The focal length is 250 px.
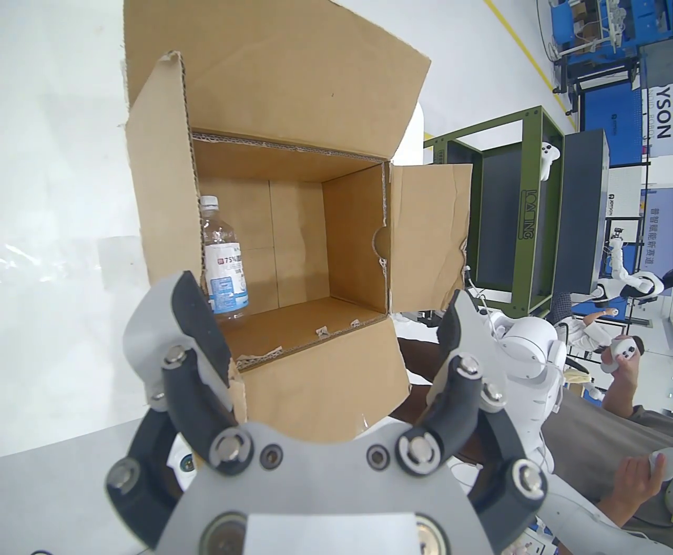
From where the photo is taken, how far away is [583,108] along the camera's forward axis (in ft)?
11.111

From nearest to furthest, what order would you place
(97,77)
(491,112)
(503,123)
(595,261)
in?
(97,77)
(503,123)
(595,261)
(491,112)

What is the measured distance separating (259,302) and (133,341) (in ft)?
1.058

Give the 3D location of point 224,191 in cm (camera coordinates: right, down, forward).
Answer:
(-14.4, -12.6, 35.0)

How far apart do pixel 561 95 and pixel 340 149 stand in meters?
5.173

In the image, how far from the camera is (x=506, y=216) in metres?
1.096

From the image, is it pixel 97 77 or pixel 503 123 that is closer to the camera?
pixel 97 77

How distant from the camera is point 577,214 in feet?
3.436

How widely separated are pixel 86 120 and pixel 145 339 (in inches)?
14.51

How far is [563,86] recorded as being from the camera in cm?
308.4

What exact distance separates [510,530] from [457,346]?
52 millimetres

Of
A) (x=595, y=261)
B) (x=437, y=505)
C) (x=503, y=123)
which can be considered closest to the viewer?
(x=437, y=505)

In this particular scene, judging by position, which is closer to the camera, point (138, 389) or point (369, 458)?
point (369, 458)

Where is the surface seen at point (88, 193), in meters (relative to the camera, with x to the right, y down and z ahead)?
(-0.289, -0.106, 0.285)

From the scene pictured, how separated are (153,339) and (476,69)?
9.782 feet

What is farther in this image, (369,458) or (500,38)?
(500,38)

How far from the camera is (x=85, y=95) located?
27.0 centimetres

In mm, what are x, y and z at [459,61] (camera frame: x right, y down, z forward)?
(1058, -1737, 1859)

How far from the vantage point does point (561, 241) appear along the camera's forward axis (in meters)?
1.094

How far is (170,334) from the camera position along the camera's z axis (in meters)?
0.082

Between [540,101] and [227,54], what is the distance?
14.889ft

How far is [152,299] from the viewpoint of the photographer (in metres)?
0.090

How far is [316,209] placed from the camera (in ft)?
1.455
